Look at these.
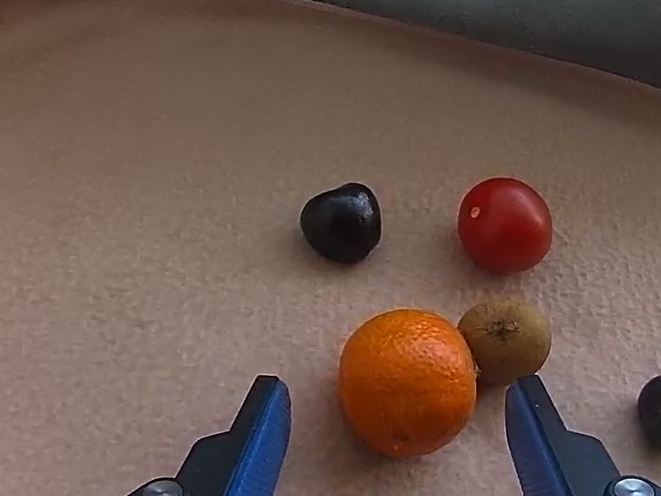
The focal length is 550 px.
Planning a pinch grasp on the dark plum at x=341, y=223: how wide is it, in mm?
25
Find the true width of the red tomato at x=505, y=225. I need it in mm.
33
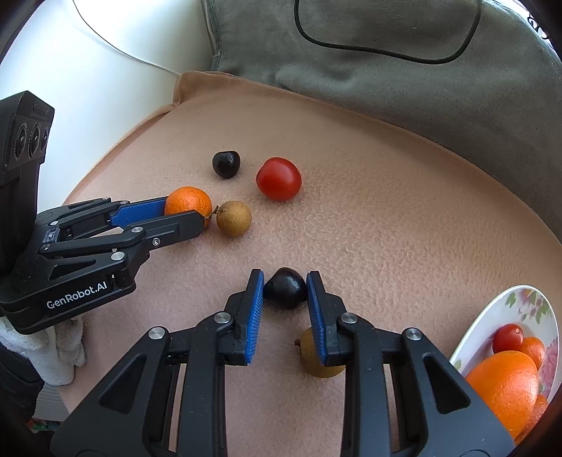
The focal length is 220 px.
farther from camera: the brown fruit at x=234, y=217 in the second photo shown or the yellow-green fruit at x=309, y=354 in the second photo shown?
brown fruit
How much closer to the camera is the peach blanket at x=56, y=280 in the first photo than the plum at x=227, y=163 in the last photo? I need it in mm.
42
